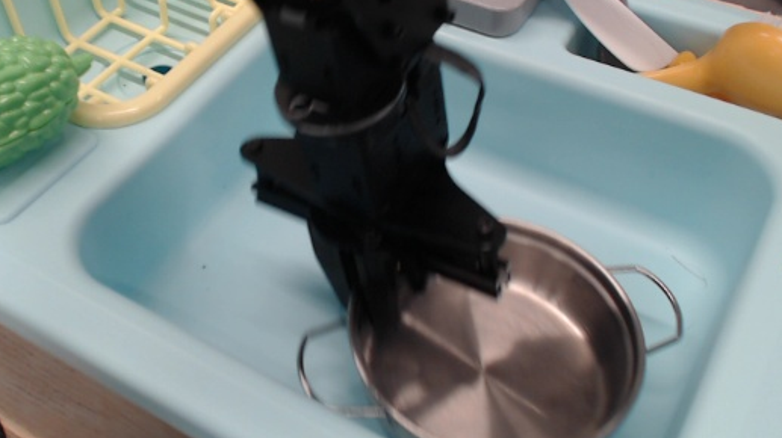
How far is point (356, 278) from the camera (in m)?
0.34
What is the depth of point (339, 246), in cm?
32.5
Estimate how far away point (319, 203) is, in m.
0.33
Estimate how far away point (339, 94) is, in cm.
26.4
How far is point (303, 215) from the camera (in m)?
0.33
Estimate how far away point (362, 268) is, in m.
0.34
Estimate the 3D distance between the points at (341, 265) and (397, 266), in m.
0.03
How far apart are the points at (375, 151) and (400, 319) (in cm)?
8.2
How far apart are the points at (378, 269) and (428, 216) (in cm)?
3.1
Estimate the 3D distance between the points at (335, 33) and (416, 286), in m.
0.14
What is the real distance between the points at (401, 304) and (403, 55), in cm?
10.5
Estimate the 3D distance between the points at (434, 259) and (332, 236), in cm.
3.7
